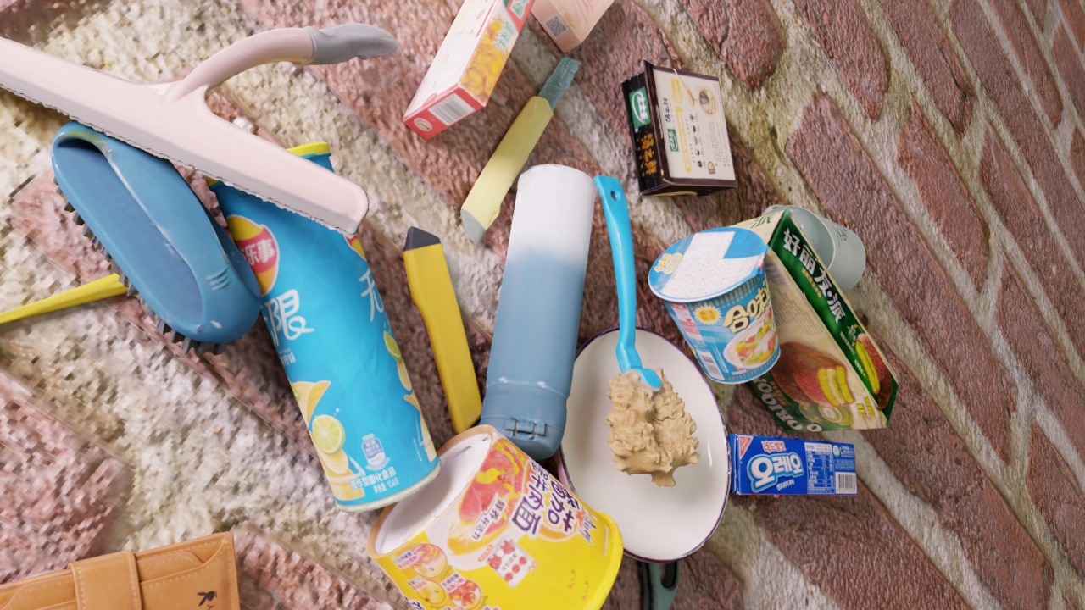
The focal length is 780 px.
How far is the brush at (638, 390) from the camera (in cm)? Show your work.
Opposite edges: (615, 178), (640, 473)
Physical size across the line of sight ≈ 23.4 cm
Size in pixels = √((640 − 615)² + (473 − 178)²) = 296 px
Depth = focal length × physical size / size in pixels = 780 × 23.4 / 296 = 61.7 cm
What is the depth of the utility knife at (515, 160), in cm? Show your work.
Opposite edges: (569, 57), (468, 236)
Physical size across the line of sight ≈ 16.8 cm
Size in pixels = √((569 − 468)² + (236 − 57)²) = 206 px
Depth = focal length × physical size / size in pixels = 780 × 16.8 / 206 = 63.6 cm
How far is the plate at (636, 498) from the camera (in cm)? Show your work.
Opposite edges: (643, 329), (643, 561)
Physical size across the line of sight ≈ 19.1 cm
Size in pixels = 561 − 329 = 232 px
Depth = focal length × physical size / size in pixels = 780 × 19.1 / 232 = 64.2 cm
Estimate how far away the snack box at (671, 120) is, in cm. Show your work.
Opposite edges: (646, 60), (669, 195)
Physical size across the line of sight ≈ 13.0 cm
Size in pixels = √((669 − 646)² + (195 − 60)²) = 137 px
Depth = focal length × physical size / size in pixels = 780 × 13.0 / 137 = 74.0 cm
